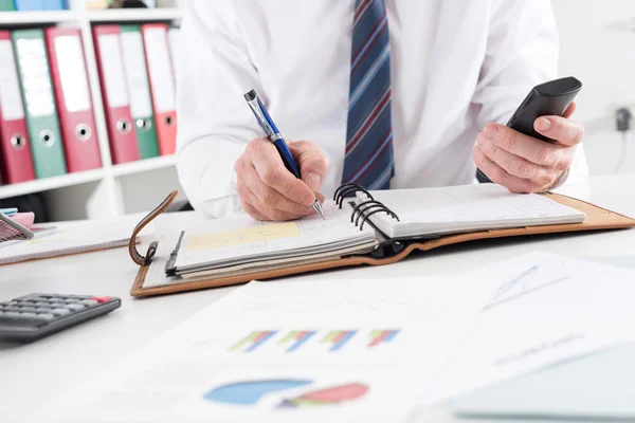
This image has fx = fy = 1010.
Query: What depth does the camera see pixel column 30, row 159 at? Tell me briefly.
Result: Its depth is about 211 centimeters.
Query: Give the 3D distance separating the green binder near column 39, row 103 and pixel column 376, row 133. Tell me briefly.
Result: I get 90 centimeters.
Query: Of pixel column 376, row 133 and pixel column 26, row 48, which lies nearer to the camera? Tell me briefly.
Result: pixel column 376, row 133
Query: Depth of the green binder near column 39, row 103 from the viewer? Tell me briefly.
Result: It's 210 centimeters away.
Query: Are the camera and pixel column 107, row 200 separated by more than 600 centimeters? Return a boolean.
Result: false
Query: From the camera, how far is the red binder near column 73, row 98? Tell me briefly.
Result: The red binder near column 73, row 98 sits about 217 centimeters away.
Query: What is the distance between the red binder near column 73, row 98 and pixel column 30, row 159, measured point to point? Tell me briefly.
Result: About 16 centimeters apart.
